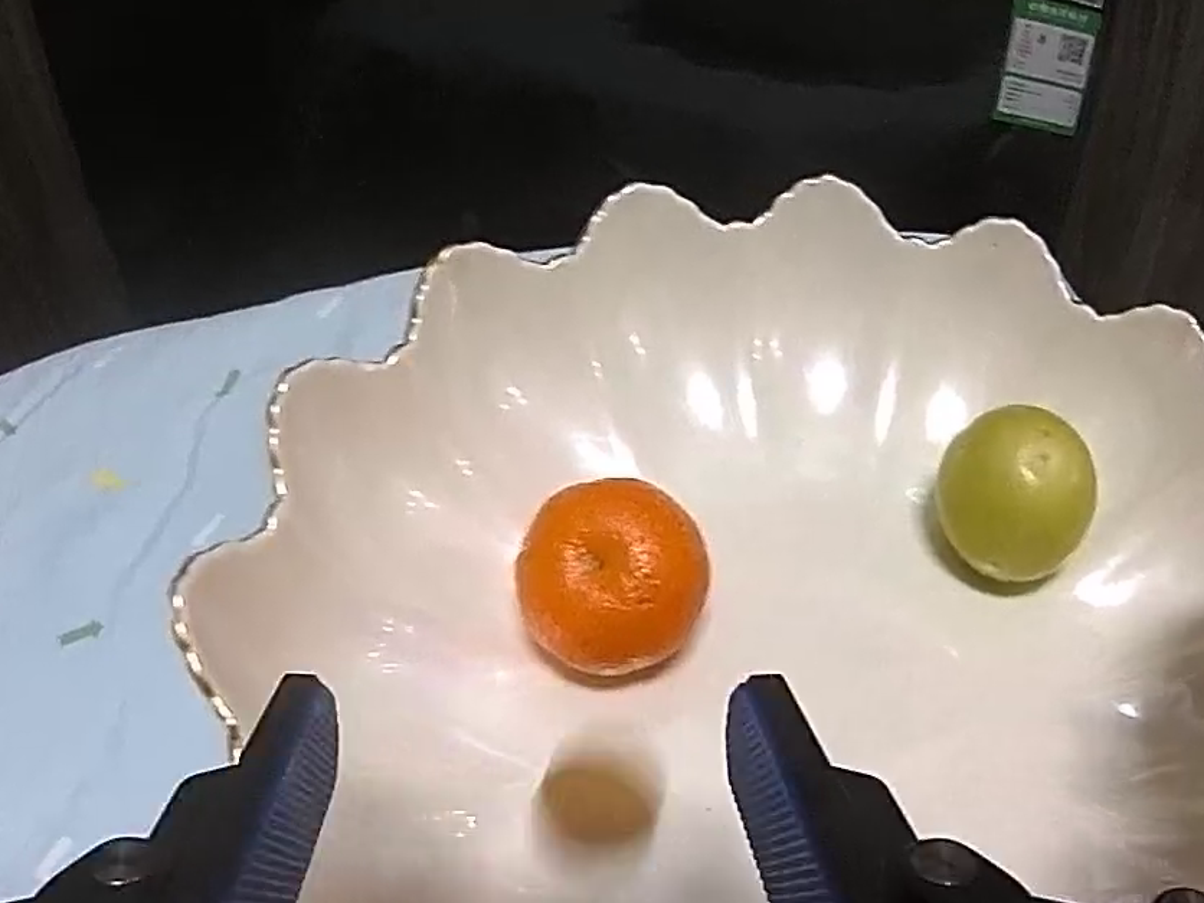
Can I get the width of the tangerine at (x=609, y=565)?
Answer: Approximately 46 millimetres
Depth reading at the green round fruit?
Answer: Approximately 204 millimetres
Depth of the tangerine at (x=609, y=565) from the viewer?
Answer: Approximately 200 millimetres
